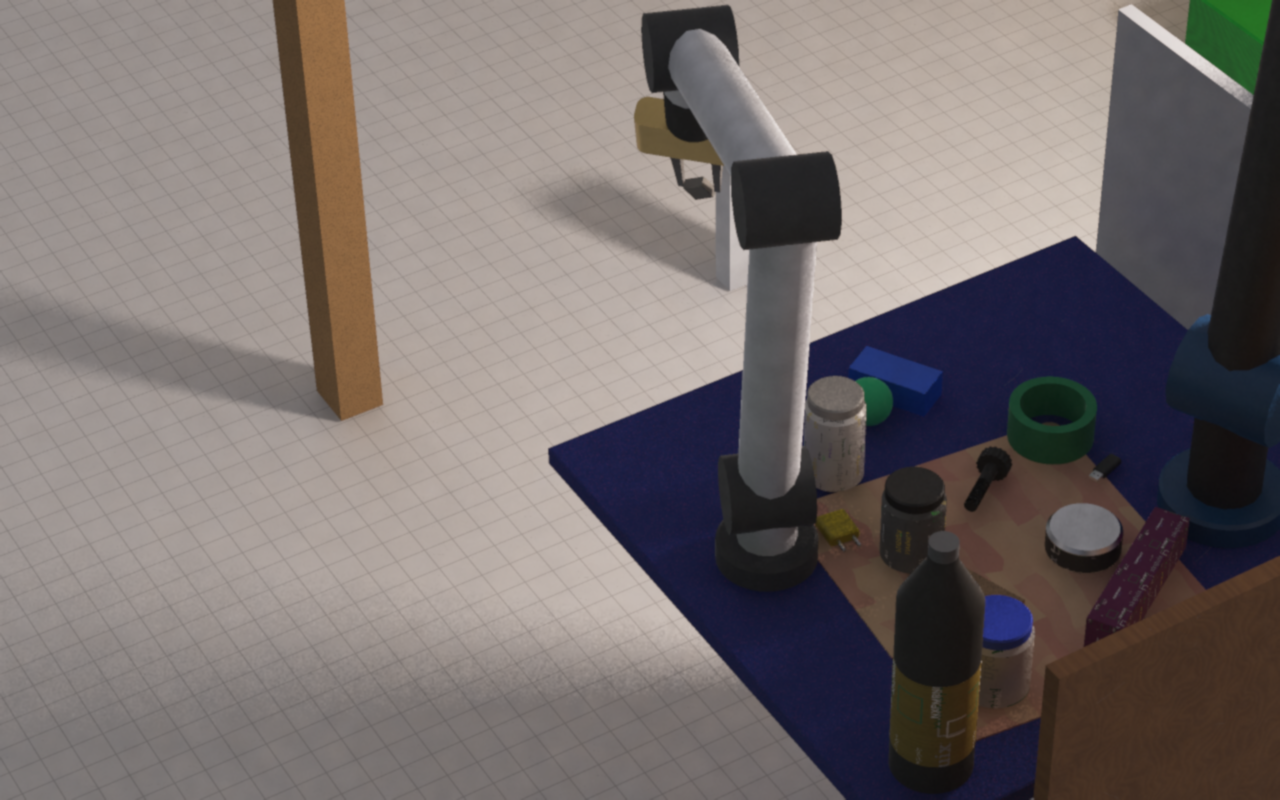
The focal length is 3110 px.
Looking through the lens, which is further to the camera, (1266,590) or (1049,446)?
(1049,446)

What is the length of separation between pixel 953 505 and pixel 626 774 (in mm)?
973

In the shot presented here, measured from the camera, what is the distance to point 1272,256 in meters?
3.246

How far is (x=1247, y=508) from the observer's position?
11.313ft

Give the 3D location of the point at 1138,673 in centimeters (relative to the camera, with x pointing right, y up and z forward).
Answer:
(44.2, -24.2, 275.2)

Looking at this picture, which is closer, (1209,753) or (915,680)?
(1209,753)

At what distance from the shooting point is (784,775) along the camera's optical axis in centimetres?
430.7

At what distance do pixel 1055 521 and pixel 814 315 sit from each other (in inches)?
66.18

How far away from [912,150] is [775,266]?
241.8 centimetres

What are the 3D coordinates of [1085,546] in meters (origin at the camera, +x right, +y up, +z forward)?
(0.488, -0.161, 3.403)

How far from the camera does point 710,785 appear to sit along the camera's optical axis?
169.10 inches

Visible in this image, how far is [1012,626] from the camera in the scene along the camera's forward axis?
10.551ft

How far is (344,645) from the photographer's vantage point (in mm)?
4519

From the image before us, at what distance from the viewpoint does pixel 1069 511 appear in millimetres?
3447

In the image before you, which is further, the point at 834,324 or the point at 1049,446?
the point at 834,324

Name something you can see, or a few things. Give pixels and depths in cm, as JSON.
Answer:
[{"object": "USB stick", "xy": [1105, 467], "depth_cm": 353.9}, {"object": "jar", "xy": [835, 432], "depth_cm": 346.6}]

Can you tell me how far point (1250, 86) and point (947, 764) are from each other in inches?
98.03

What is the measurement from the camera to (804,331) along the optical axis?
3.148 meters
